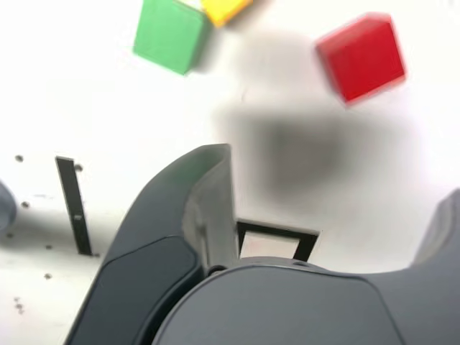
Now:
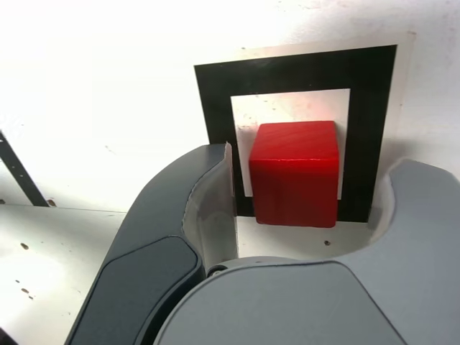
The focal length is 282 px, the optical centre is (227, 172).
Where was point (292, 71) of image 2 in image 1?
[277, 231]
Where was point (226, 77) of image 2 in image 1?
[246, 226]
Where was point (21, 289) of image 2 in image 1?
[16, 305]
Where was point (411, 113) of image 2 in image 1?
[320, 254]
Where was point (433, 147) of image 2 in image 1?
[326, 267]
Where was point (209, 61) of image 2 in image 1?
[240, 218]
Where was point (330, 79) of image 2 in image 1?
[292, 237]
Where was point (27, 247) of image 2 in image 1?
[50, 277]
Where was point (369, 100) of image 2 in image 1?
[305, 247]
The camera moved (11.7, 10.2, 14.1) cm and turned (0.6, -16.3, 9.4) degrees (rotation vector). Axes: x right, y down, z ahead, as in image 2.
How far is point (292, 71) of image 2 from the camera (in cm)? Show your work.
Match in image 1: (277, 231)
Lens distortion: small
Corrected for the turn = (277, 231) rotated by (-0.6, 16.3, -9.4) degrees = (377, 223)
Parallax in y = 223 - 71 = 152 px
Pixels from centre = 223 - 172 = 51 px
Depth = (focal length * move down - pixels from centre * move ahead) / parallax = (282 * 10.2 - 51 * 14.1) / 152 = (2876.4 - 719.1) / 152 = 2157.3 / 152 = 14.2 cm
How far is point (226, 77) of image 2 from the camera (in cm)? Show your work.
Match in image 1: (246, 226)
Lens distortion: small
Corrected for the turn = (246, 226) rotated by (-0.6, 16.3, -9.4) degrees = (340, 222)
Parallax in y = 222 - 77 = 145 px
Pixels from centre = 222 - 172 = 50 px
Depth = (focal length * move down - pixels from centre * move ahead) / parallax = (282 * 10.2 - 50 * 14.1) / 145 = (2876.4 - 705) / 145 = 2171.4 / 145 = 15.0 cm
